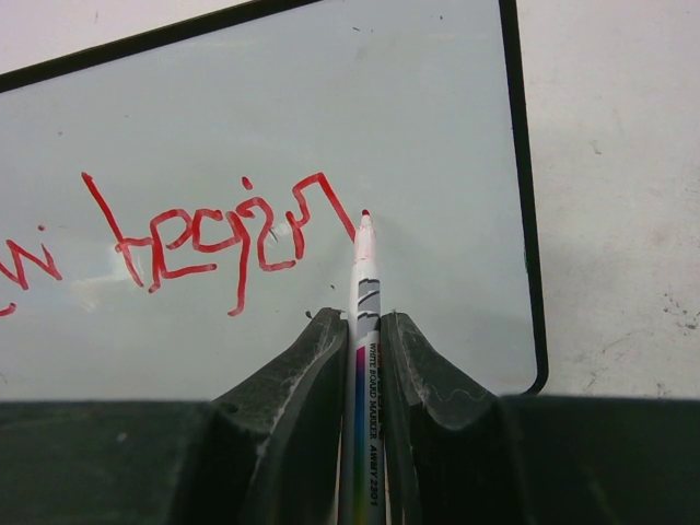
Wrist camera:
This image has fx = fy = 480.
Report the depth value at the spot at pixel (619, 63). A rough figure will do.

I'd say 33 cm.

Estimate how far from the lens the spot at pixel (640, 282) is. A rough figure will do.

Somewhere near 27 cm.

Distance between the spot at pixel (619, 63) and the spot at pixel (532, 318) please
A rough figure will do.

Somewhere around 23 cm.

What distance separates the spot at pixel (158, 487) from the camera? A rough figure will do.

3 cm.

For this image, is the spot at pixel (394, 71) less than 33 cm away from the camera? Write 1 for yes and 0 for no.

1

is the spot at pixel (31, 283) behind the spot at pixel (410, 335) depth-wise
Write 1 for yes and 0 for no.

1

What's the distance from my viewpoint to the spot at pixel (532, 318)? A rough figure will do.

It's roughly 22 cm from the lens.

